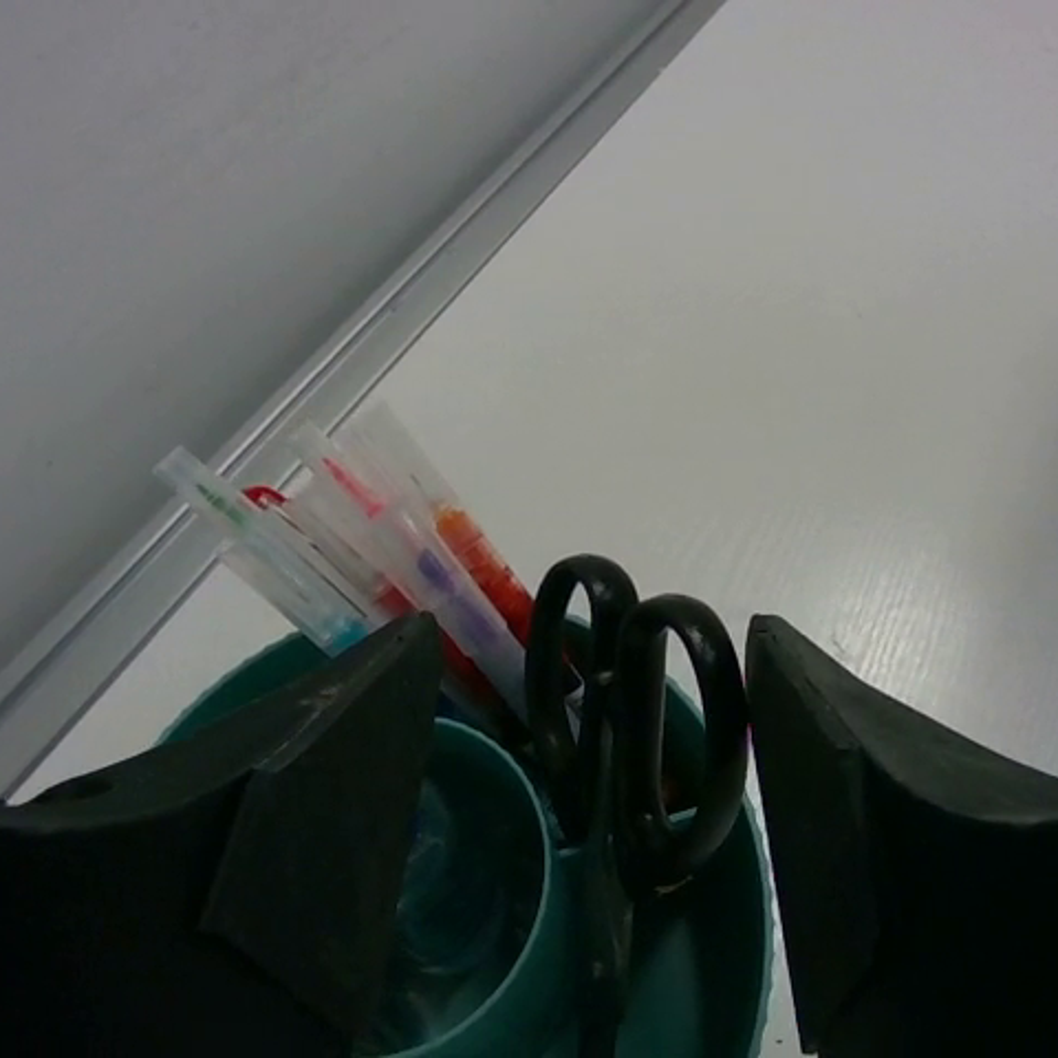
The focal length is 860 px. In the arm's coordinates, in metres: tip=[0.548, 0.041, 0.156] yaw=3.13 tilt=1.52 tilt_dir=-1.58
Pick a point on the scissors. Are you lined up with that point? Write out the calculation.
Scissors: at (602, 772)
Where the gripper would land if lowered straight down: (591, 659)
Error right in the image ≈ 0.000 m
Error up in the image ≈ -0.015 m
Image right, in the arm's axes = (cos(yaw), sin(yaw)) = (cos(3.13), sin(3.13)) = (-1.000, 0.012)
Image up, in the arm's axes = (-sin(yaw), cos(yaw)) = (-0.012, -1.000)
Move = error right · image right + error up · image up = 0.000 · (-1.000, 0.012) + (-0.015) · (-0.012, -1.000) = (0.000, 0.015) m
New position = tip + move = (0.548, 0.041) + (0.000, 0.015) = (0.548, 0.056) m
Length of the move = √(0.000² + 0.015²) = 0.015 m
Lined up (within 0.02 m)? 0.015 < 0.02, so yes
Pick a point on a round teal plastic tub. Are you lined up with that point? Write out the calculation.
Round teal plastic tub: at (719, 953)
Where the gripper would land if lowered straight down: (591, 659)
Error right in the image ≈ 0.022 m
Error up in the image ≈ -0.039 m
Image right, in the arm's axes = (cos(yaw), sin(yaw)) = (cos(3.13), sin(3.13)) = (-1.000, 0.012)
Image up, in the arm's axes = (-sin(yaw), cos(yaw)) = (-0.012, -1.000)
Move = error right · image right + error up · image up = 0.022 · (-1.000, 0.012) + (-0.039) · (-0.012, -1.000) = (-0.022, 0.039) m
New position = tip + move = (0.548, 0.041) + (-0.022, 0.039) = (0.526, 0.080) m
Length of the move = √((-0.022)² + 0.039²) = 0.045 m
Lined up (within 0.02 m)? 0.045 ≥ 0.02, so no
